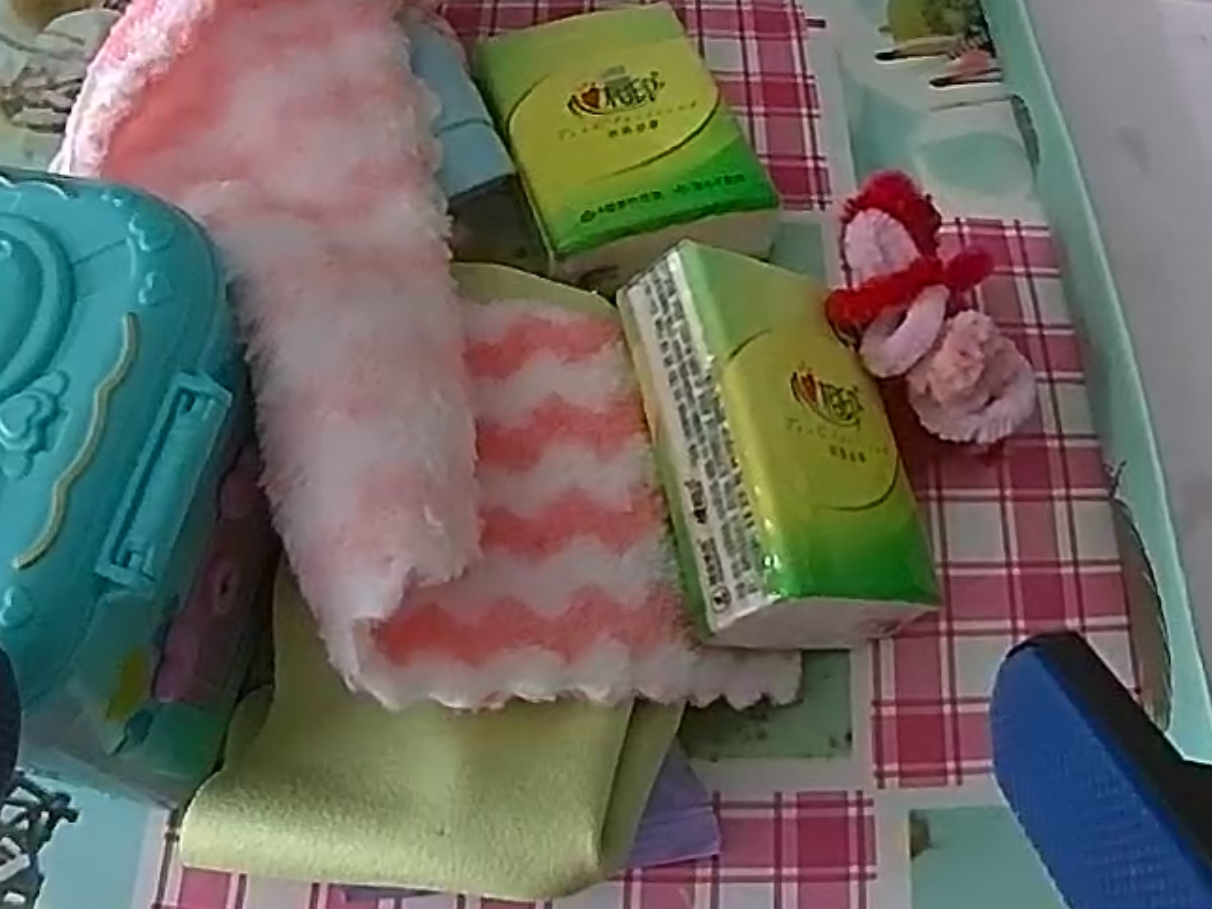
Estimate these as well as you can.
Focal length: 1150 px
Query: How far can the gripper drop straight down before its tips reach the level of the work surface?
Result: 6.7 cm
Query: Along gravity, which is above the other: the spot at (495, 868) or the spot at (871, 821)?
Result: the spot at (495, 868)
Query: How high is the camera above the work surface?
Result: 19.5 cm
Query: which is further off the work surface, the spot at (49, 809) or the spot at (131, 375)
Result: the spot at (131, 375)
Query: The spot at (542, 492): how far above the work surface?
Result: 3.1 cm
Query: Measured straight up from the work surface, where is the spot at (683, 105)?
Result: 2.3 cm
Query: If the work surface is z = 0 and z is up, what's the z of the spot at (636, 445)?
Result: 2.7 cm
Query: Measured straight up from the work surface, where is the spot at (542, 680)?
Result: 4.0 cm
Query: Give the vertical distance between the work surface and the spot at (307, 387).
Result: 6.4 cm
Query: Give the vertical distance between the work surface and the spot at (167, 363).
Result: 7.9 cm
